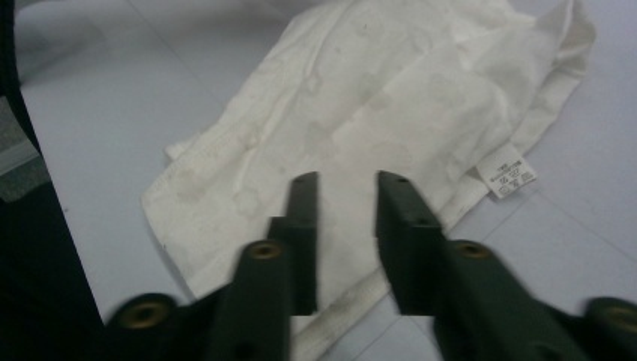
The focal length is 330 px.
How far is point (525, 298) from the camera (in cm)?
5.6
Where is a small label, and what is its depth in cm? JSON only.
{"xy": [508, 179], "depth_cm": 15.8}
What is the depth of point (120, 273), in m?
0.16
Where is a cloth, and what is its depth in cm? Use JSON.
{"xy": [391, 97], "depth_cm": 16.4}
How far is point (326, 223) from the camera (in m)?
0.15
